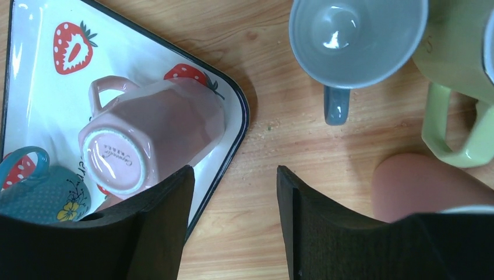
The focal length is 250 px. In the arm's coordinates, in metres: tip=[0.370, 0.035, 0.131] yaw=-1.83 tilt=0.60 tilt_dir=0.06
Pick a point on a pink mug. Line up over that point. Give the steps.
Pink mug: pixel (148, 137)
Going straight down, the gripper lands at: (262, 125)
Error right in the picture ≈ -0.054 m
Error up in the picture ≈ 0.018 m, after correcting for the viewing angle (in raw pixels, the point is below the landing spot)
Picture right, in the arm's axes = (cos(yaw), sin(yaw)) = (cos(-1.83), sin(-1.83)) = (-0.256, -0.967)
Picture up, in the arm's axes = (-sin(yaw), cos(yaw)) = (0.967, -0.256)
Move = error right × picture right + error up × picture up = -0.054 × (-0.256, -0.967) + 0.018 × (0.967, -0.256) = (0.031, 0.048) m
Goal = tip + move = (0.370, 0.035) + (0.031, 0.048) = (0.401, 0.083) m
Distance to move = √(0.031² + 0.048²) = 0.057 m
Already lined up (within 0.02 m)? 0.057 ≥ 0.02, so no
